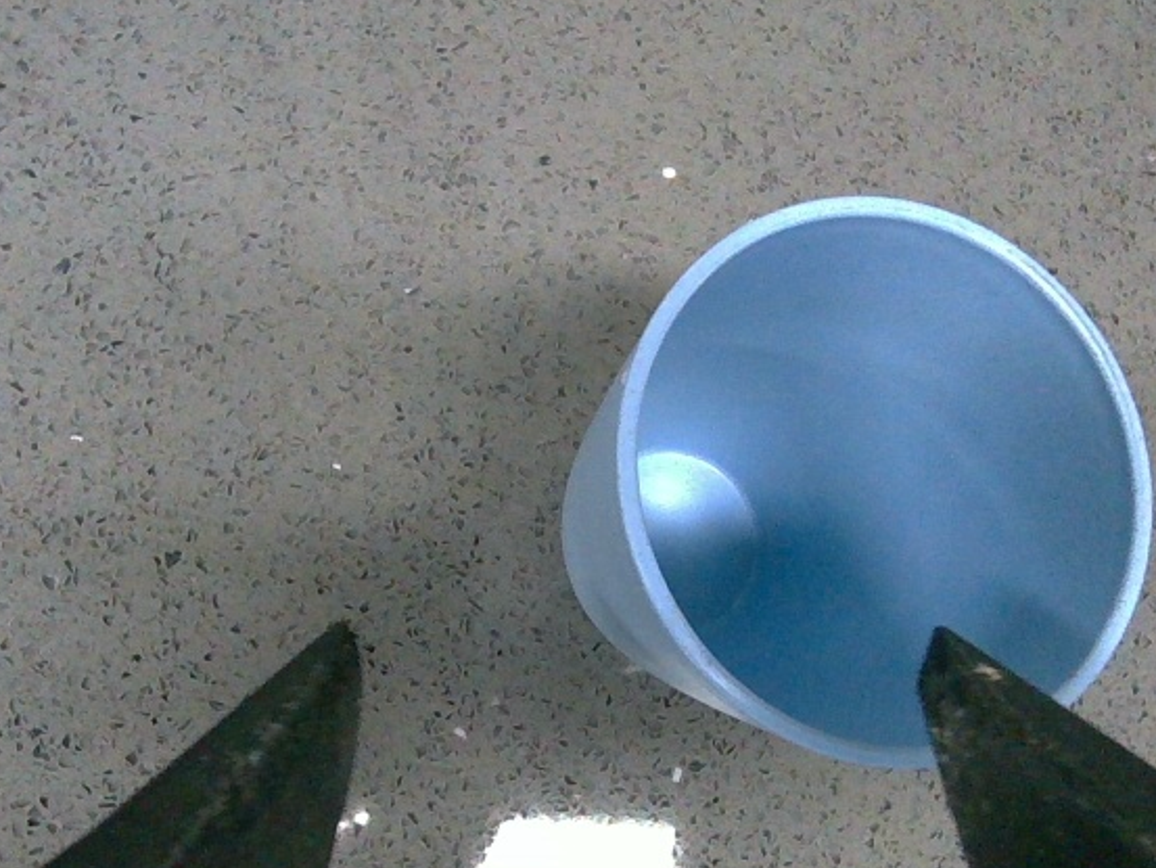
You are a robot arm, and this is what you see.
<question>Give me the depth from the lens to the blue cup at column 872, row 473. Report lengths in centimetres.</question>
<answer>Around 16.6 centimetres.</answer>
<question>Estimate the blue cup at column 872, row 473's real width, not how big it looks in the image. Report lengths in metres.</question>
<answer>Around 0.077 metres.</answer>
